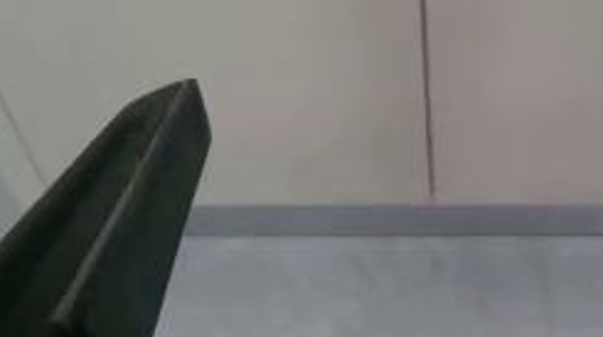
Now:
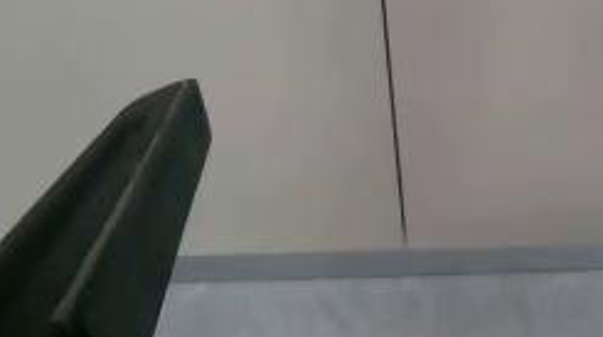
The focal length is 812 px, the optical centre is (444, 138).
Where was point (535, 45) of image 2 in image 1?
[561, 6]
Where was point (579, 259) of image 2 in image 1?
[597, 223]
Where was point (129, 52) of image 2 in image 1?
[183, 5]
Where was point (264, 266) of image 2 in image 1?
[297, 222]
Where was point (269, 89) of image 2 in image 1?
[311, 44]
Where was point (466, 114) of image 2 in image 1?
[494, 72]
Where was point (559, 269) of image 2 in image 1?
[578, 233]
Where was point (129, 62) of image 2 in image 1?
[183, 14]
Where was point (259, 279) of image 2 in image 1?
[291, 235]
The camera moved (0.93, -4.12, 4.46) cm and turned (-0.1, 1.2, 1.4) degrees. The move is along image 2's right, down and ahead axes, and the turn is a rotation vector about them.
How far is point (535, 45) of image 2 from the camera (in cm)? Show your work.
Match in image 1: (561, 6)
Lens distortion: small
Corrected for the turn = (561, 6) rotated by (0.1, -1.2, -1.4) degrees = (540, 2)
Parallax in y = 2 − 45 = -43 px
Pixels from centre = 2 − 138 = -136 px
Depth = (focal length × move down − pixels from centre × move ahead) / parallax = (812 × (-4.12) − (-136) × 4.46) / (-43) = (-3345.44 − (-606.56)) / (-43) = -2738.88 / (-43) = 63.7 cm
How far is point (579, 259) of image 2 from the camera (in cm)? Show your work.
Match in image 1: (597, 223)
Lens distortion: small
Corrected for the turn = (597, 223) rotated by (0.1, -1.2, -1.4) degrees = (581, 218)
Parallax in y = 218 − 259 = -41 px
Pixels from centre = 218 − 138 = 80 px
Depth = (focal length × move down − pixels from centre × move ahead) / parallax = (812 × (-4.12) − 80 × 4.46) / (-41) = (-3345.44 − 356.8) / (-41) = -3702.24 / (-41) = 90.3 cm
